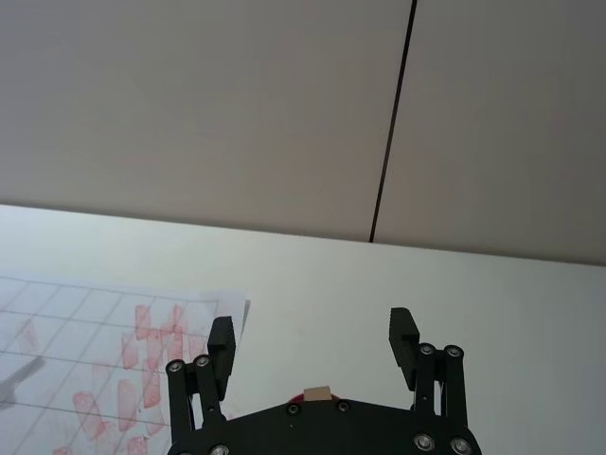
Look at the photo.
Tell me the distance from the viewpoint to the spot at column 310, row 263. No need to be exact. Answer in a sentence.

Its depth is about 43cm.

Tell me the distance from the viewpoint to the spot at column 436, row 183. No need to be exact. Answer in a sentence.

Its depth is about 40cm.

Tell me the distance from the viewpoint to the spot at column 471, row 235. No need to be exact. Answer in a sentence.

Its depth is about 43cm.

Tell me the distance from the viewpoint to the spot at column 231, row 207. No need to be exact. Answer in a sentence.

Its depth is about 46cm.

